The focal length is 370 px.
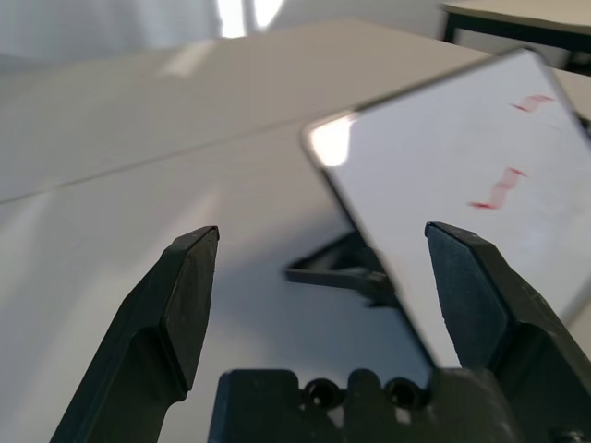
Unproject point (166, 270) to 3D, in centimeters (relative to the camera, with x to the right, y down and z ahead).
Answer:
(-3.2, 1.1, 9.0)

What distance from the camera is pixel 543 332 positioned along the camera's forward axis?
0.227ft

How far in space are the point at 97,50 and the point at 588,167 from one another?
856 mm

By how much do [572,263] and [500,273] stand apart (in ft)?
0.72

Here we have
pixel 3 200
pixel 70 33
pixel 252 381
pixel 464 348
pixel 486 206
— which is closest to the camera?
pixel 252 381

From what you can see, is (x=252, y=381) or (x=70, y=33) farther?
(x=70, y=33)

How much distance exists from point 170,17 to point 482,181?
793mm

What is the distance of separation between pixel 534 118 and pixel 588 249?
0.10 m

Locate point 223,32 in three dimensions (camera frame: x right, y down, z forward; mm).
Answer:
(-167, -451, 848)

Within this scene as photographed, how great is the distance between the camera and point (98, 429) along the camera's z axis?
58 millimetres

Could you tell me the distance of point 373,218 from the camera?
0.691 feet

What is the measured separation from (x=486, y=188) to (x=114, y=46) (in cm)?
81.2

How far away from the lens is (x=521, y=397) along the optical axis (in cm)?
7.5

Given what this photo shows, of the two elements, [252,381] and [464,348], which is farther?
[464,348]

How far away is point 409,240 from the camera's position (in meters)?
0.21

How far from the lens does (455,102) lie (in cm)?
23.5

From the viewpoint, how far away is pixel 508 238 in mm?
233

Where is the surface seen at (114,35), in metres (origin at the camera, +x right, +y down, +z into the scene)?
(-0.376, -0.395, 0.751)

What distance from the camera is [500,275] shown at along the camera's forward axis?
84mm

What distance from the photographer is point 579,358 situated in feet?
0.21

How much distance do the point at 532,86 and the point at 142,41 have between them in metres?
0.78

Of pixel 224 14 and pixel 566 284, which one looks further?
pixel 224 14

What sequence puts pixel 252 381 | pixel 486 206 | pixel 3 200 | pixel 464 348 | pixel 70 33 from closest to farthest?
pixel 252 381, pixel 464 348, pixel 486 206, pixel 3 200, pixel 70 33
